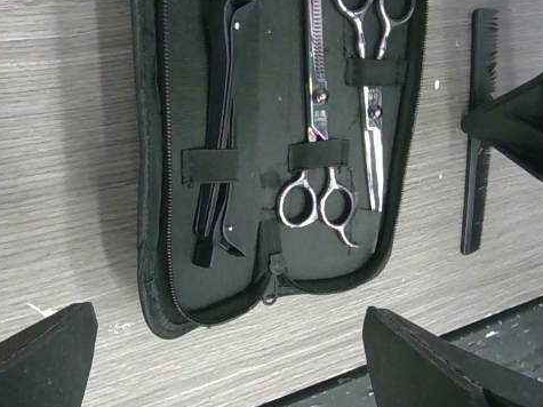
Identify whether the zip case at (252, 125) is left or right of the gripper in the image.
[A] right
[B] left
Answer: [A] right
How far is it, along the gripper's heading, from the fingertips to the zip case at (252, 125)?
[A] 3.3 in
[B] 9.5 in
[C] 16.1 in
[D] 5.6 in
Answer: [D] 5.6 in
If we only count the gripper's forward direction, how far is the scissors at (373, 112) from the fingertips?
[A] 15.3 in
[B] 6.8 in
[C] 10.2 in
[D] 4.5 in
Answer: [B] 6.8 in
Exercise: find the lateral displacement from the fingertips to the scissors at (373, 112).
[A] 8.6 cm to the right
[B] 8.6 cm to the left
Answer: [A] 8.6 cm to the right
